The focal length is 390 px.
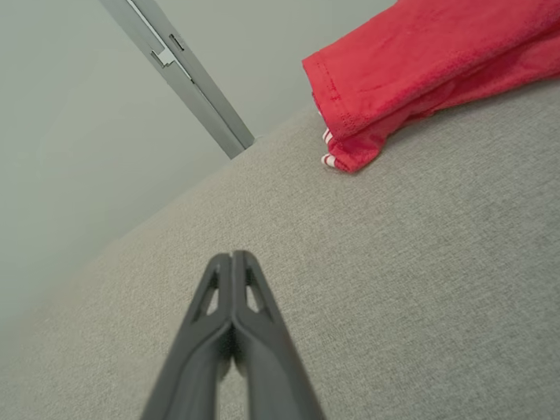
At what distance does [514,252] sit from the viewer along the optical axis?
0.210 meters

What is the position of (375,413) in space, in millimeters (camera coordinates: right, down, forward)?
(46, 98, 190)

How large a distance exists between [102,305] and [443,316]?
336mm

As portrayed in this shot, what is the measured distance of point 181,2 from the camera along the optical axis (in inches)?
26.33

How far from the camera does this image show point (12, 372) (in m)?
0.420

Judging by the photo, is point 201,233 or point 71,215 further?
point 71,215

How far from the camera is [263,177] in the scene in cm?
39.6

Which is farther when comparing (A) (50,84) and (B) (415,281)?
(A) (50,84)

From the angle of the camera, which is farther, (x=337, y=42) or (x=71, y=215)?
(x=71, y=215)

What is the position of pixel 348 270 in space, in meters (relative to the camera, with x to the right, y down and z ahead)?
(0.042, 0.038, 0.252)

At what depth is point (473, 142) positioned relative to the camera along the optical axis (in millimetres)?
274

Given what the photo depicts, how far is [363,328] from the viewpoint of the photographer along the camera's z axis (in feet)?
0.723

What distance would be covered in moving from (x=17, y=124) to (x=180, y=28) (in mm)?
372

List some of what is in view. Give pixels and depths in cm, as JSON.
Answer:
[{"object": "garment", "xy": [455, 38], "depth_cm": 28.4}]

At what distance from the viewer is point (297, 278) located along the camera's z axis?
268 mm

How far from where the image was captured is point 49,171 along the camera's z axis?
0.762 m

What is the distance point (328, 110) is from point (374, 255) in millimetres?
122

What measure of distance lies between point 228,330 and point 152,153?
0.762 metres
